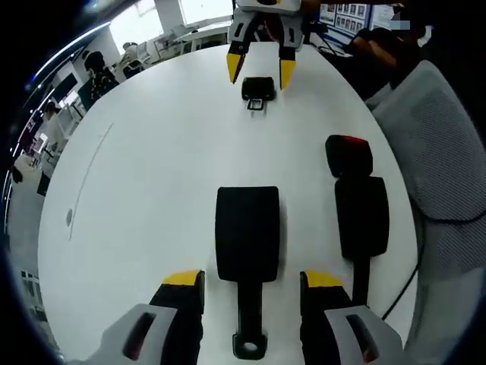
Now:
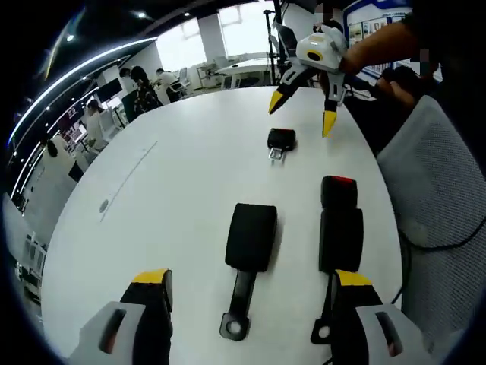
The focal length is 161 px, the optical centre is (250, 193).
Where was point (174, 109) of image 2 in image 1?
[129, 84]
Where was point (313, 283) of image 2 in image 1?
[334, 276]
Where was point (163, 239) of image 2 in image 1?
[133, 248]
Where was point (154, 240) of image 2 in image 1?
[124, 252]
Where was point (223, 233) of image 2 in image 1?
[206, 228]
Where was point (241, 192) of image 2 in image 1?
[218, 165]
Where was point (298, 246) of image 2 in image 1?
[310, 232]
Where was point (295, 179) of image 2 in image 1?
[288, 141]
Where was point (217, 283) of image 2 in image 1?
[215, 298]
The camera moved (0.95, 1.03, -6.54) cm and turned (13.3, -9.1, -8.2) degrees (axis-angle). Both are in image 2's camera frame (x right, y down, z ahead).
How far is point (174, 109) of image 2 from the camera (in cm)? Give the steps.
In image 1: (129, 84)
Lens distortion: too large to triangulate
Estimated depth ≈ 64.5 cm
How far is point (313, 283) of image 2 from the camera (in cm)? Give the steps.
In image 1: (334, 276)
Lens distortion: too large to triangulate
Estimated depth ≈ 14.9 cm
